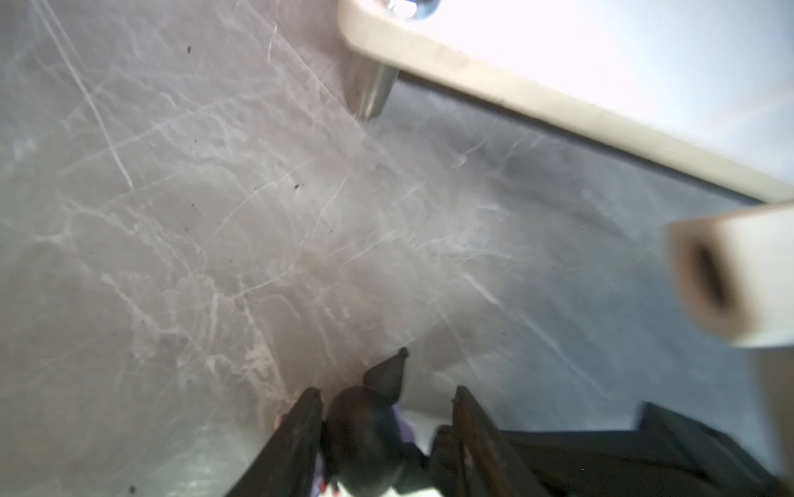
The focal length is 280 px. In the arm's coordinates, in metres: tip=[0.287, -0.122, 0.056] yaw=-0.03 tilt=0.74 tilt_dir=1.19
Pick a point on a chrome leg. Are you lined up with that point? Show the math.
Chrome leg: at (370, 76)
Where the gripper would land, going straight down: (362, 375)
Offset right in the picture ≈ -0.006 m (measured in the arm's xy plane; from this camera angle, the point appears right of the landing spot)
Offset up in the picture ≈ 0.129 m
Picture right, in the arm's axes = (cos(yaw), sin(yaw)) = (cos(-0.03), sin(-0.03)) = (1.000, -0.030)
Picture up, in the arm's axes = (-sin(yaw), cos(yaw)) = (0.030, 1.000)
Move = offset right × picture right + offset up × picture up = -0.006 × (1.000, -0.030) + 0.129 × (0.030, 1.000) = (-0.002, 0.129) m
Goal = tip + move = (0.287, -0.122) + (-0.002, 0.129) = (0.285, 0.007) m
Distance to move = √((-0.002)² + 0.129²) = 0.129 m
Lined up (within 0.02 m)? 0.129 ≥ 0.02, so no
